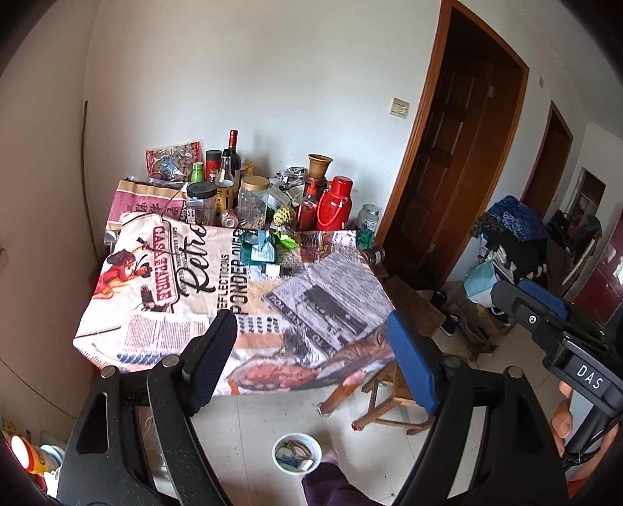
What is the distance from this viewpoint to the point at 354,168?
3.433ft

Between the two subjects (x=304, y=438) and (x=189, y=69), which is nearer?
(x=189, y=69)

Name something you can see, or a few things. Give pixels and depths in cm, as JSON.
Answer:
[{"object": "white bin", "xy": [298, 453], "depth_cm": 73.8}, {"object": "red thermos", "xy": [333, 204], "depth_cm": 73.4}, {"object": "printed cloth", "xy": [186, 303], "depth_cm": 46.3}]

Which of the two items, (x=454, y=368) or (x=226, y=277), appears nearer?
(x=454, y=368)

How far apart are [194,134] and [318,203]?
1.873 ft

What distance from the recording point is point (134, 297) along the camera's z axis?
1.408 feet

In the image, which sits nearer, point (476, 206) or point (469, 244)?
point (476, 206)

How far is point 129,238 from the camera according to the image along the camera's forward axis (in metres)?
0.52

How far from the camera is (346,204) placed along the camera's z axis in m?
0.73

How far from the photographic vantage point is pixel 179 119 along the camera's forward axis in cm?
72.5

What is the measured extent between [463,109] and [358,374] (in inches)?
74.14

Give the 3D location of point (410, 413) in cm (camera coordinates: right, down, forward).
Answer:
(52.1, 86.0, 96.2)

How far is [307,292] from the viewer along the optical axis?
57.0 centimetres

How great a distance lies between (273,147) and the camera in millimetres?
906

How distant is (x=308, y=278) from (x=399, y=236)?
175.9 cm

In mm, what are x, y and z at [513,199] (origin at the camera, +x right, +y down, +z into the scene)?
(1563, -398, 1332)

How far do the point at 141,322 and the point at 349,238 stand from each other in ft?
2.13

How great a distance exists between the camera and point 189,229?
2.031 feet
